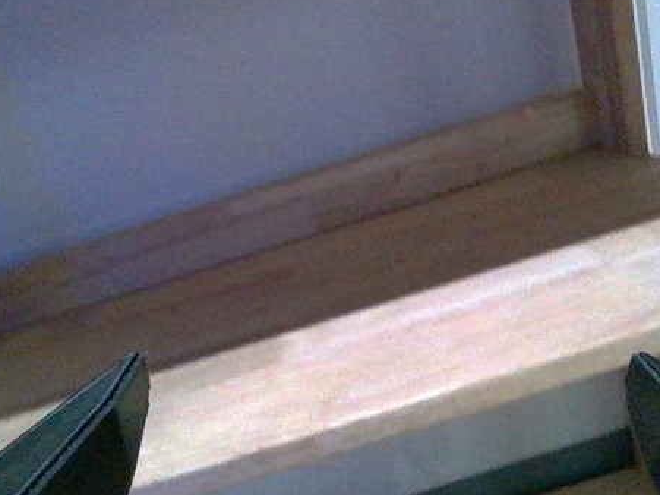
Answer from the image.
**I need to know if the bare wooden shelf board @ (423,328) is closer than 150 millimetres to the camera.**
no

**How far is pixel (353,331) from me, looking through this camera, in mm?**
Maybe 376 millimetres.

**How much distance lies between the bare wooden shelf board @ (423,328) and pixel (458,0), point to point, in mm?**
346 millimetres

**Depth of pixel (562,59) from the viewer, in mm?**
Looks like 567 millimetres.

